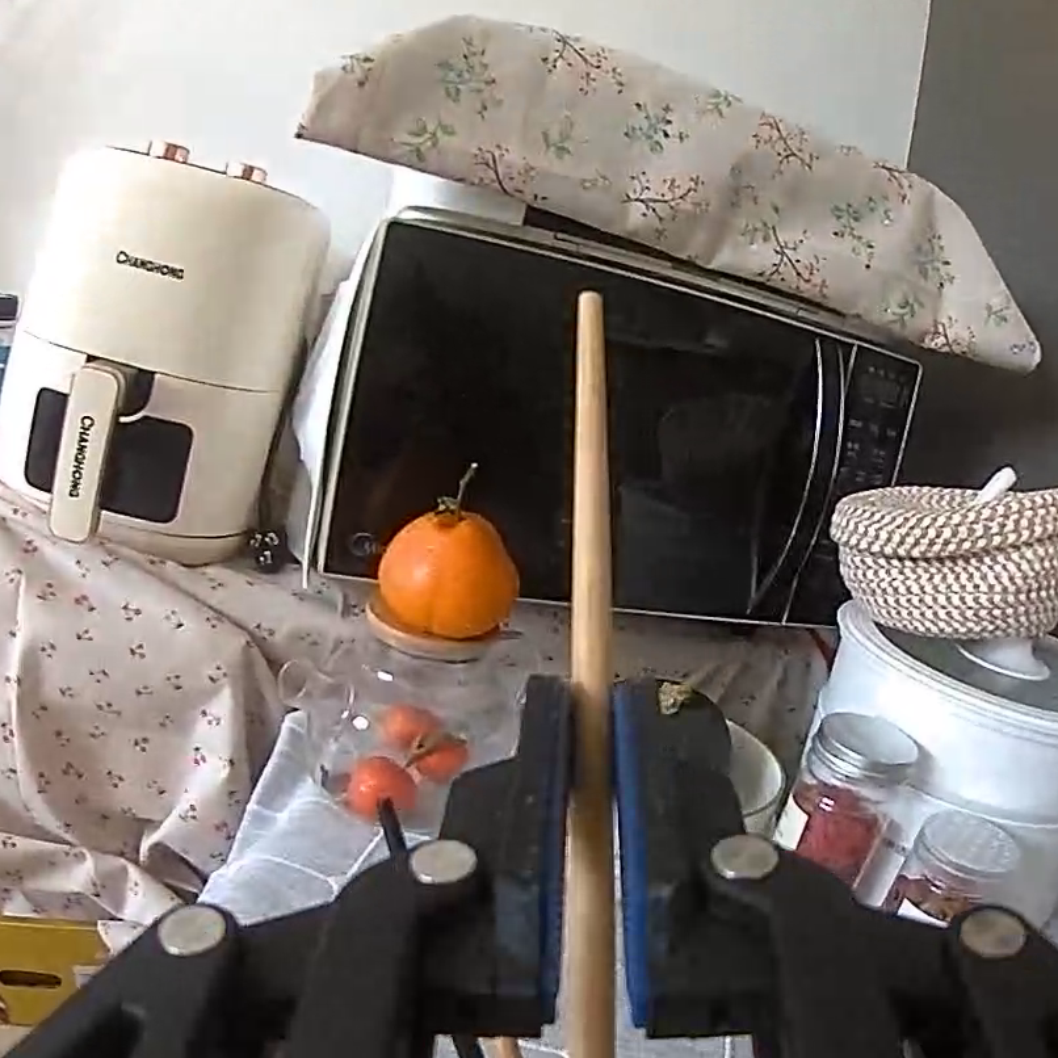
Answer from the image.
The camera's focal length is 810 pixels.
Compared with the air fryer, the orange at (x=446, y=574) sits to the right in the photo.
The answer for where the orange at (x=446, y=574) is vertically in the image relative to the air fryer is down.
